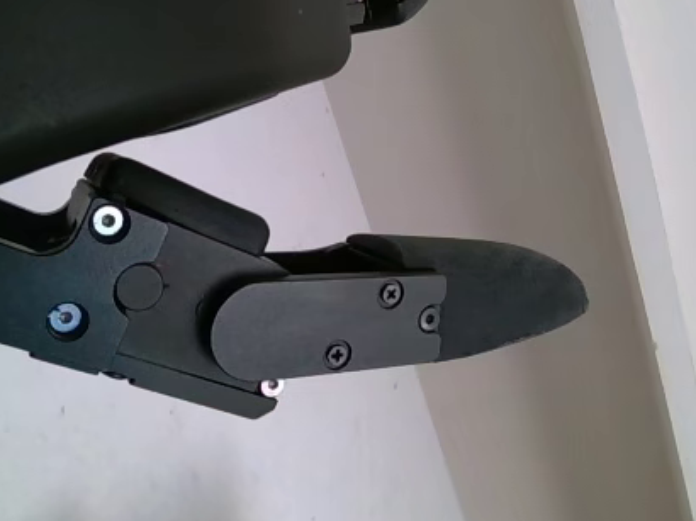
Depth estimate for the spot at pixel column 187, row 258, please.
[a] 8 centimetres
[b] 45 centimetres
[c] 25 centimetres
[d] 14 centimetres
a
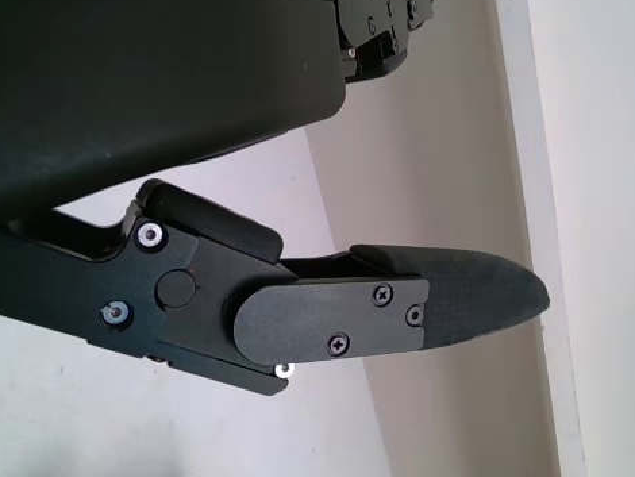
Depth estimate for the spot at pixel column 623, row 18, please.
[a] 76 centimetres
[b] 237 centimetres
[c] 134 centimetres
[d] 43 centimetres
d
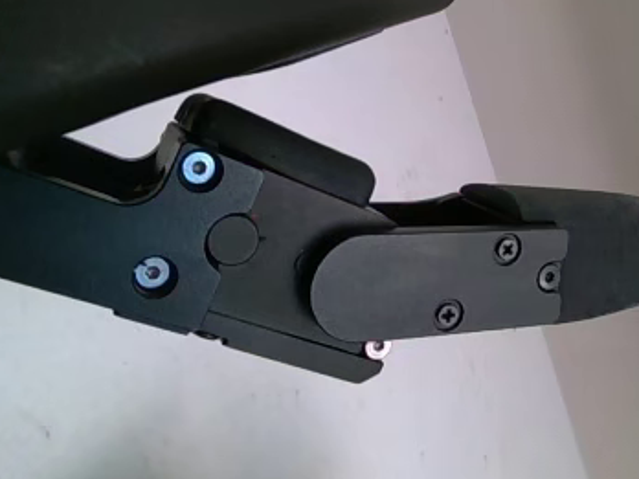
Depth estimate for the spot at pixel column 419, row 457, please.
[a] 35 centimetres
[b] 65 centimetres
a
